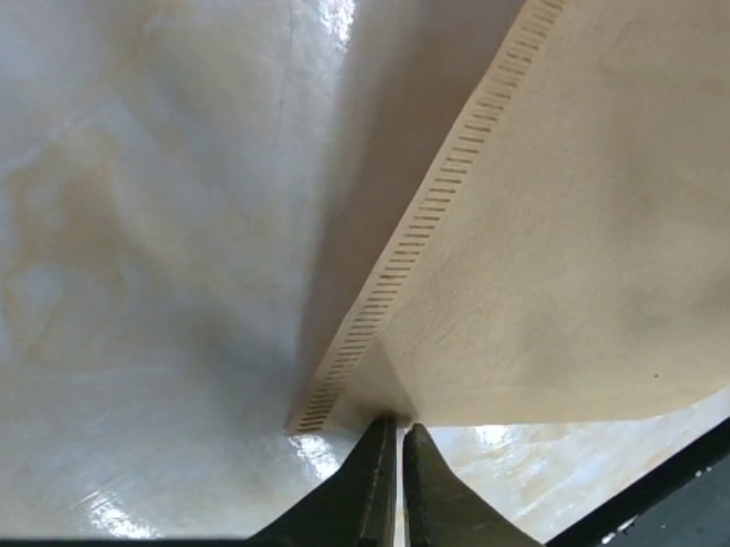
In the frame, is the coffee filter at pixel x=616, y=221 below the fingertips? no
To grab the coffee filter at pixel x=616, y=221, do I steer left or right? right
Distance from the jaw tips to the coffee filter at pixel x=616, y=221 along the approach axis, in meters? 0.022
